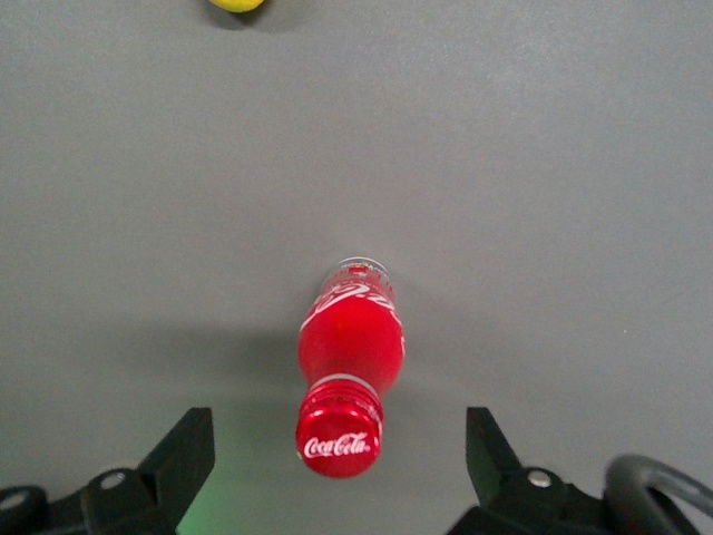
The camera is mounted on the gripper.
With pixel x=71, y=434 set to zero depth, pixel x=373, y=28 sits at -5.6 centimetres.
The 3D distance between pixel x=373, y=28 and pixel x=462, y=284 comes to 18.4 centimetres.
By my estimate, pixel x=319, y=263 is 30.9 centimetres from the camera.
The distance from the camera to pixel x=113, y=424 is 33.3 centimetres.
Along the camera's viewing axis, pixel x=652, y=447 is 33.9 centimetres out.
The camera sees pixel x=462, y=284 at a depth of 31.2 centimetres.
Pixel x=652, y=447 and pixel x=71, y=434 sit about 46.0 centimetres from each other.
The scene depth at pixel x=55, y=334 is 31.8 centimetres.
